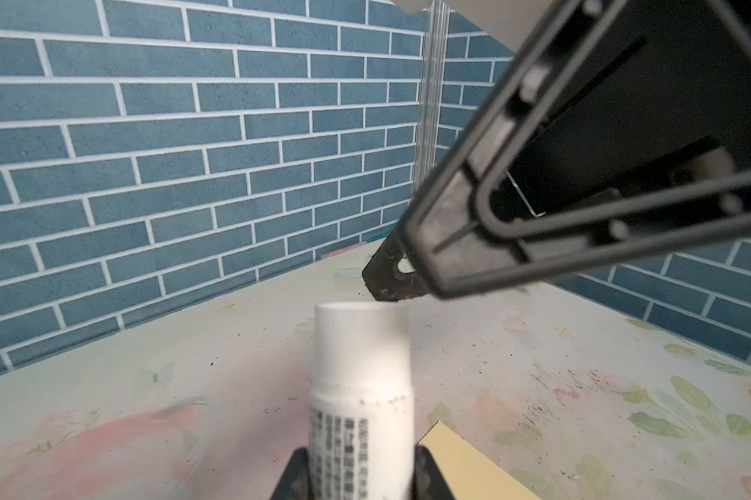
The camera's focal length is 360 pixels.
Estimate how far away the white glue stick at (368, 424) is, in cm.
7.7
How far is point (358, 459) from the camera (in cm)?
7.4
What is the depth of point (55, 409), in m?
0.388
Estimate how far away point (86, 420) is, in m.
0.375
